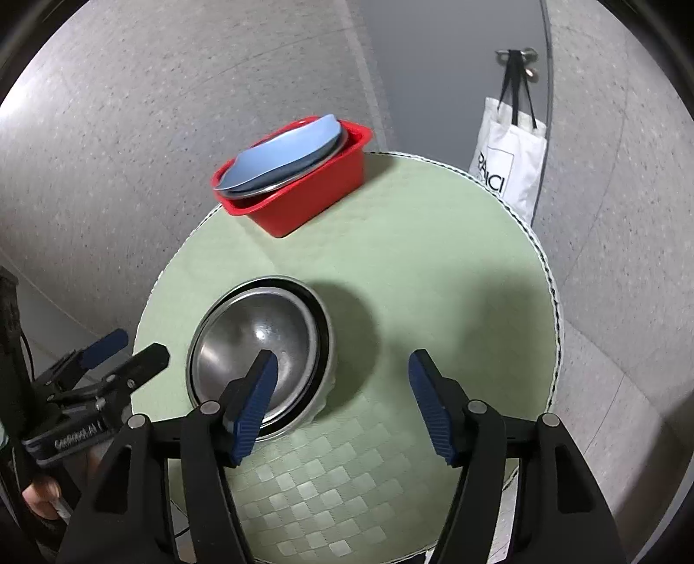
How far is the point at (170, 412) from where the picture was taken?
245 millimeters
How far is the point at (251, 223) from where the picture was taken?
395 millimeters
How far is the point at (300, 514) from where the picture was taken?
164 millimeters
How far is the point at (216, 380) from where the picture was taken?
200 millimeters
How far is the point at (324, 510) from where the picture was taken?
163 millimeters
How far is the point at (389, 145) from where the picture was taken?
1313 millimeters
